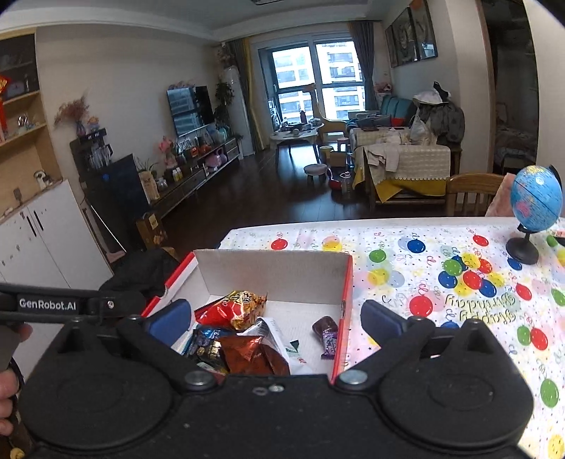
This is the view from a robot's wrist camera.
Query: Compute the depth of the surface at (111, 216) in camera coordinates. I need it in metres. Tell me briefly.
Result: It's roughly 1.91 meters from the lens.
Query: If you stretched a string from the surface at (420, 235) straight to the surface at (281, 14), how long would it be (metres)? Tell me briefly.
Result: I'd say 4.45 meters.
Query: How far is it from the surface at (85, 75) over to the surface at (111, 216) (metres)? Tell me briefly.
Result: Around 1.44 meters.
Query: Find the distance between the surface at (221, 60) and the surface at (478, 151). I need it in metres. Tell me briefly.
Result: approx 4.25 meters
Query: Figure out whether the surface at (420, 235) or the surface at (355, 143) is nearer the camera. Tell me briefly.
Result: Pretty sure it's the surface at (420, 235).
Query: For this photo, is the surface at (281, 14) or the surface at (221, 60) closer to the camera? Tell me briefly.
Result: It looks like the surface at (281, 14) is nearer.
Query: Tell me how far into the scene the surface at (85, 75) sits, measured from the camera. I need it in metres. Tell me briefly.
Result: Roughly 1.60 meters.
